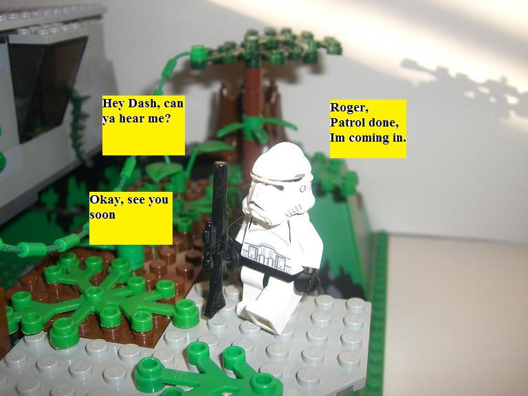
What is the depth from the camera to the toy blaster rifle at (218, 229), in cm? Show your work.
Edge pixels: (220, 161), (219, 310)
Physical size across the line of sight ≈ 3.5 cm
Apparent size = √((220 - 219)² + (310 - 161)²) = 149 px
Focal length ≈ 580 px
Distance from the camera = focal length × physical size / apparent size = 580 × 3.5 / 149 = 13.6 cm
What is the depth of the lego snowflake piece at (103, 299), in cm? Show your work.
Edge pixels: (8, 330), (195, 303)
Physical size across the line of sight ≈ 4.7 cm
Apparent size = √((195 - 8)² + (330 - 303)²) = 189 px
Distance from the camera = focal length × physical size / apparent size = 580 × 4.7 / 189 = 14.4 cm
